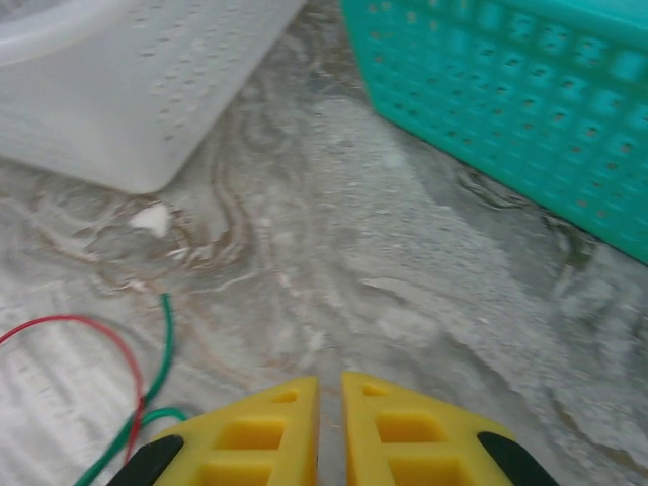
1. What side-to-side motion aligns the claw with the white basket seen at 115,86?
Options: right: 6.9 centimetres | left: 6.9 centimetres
left: 6.9 centimetres
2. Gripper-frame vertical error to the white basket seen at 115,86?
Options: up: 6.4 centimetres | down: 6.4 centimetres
up: 6.4 centimetres
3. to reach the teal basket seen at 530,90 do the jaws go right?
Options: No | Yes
Yes
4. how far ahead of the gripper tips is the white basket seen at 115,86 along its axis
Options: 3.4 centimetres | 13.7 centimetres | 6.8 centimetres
6.8 centimetres
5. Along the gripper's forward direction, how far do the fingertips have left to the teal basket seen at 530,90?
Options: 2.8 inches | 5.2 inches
2.8 inches
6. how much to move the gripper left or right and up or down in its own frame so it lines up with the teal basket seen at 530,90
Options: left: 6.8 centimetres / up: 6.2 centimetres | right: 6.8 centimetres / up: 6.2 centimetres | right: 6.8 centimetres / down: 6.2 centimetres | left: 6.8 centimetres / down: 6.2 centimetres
right: 6.8 centimetres / up: 6.2 centimetres
